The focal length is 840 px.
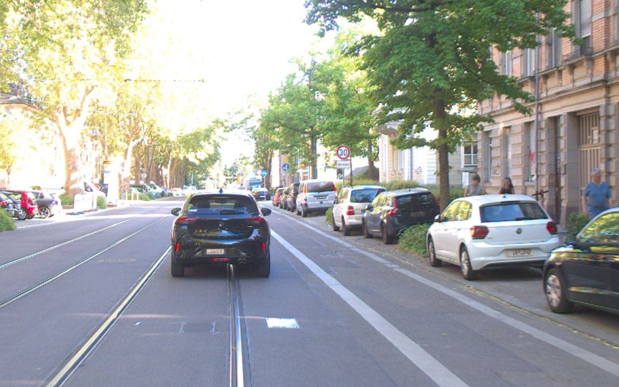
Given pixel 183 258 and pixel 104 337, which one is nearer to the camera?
pixel 104 337

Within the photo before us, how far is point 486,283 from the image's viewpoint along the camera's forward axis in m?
14.4

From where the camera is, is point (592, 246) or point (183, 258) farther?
point (183, 258)

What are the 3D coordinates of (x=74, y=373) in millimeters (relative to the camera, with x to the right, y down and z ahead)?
(-1980, 1445, 7037)

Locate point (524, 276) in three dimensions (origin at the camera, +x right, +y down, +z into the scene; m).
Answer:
(3.93, 1.44, 15.38)

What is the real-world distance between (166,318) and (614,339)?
5051mm

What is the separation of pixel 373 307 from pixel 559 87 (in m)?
18.9

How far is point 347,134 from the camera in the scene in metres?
37.3

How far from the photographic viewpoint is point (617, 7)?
2380 cm

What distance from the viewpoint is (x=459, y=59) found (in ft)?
71.0

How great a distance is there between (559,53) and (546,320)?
19390mm

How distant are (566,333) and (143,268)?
849 cm

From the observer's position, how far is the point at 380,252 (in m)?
21.6

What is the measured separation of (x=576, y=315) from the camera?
10.9 meters

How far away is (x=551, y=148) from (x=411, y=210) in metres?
7.70

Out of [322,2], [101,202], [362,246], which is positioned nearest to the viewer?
[322,2]

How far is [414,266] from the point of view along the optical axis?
18.1 meters

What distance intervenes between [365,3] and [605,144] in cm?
825

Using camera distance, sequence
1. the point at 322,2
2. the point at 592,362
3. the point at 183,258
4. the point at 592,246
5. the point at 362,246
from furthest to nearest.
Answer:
the point at 362,246, the point at 322,2, the point at 183,258, the point at 592,246, the point at 592,362

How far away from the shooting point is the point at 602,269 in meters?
10.0

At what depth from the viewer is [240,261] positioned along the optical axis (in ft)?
44.9

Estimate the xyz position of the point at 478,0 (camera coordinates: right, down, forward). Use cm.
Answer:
(357, -389, 1773)

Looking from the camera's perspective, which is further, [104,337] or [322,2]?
[322,2]
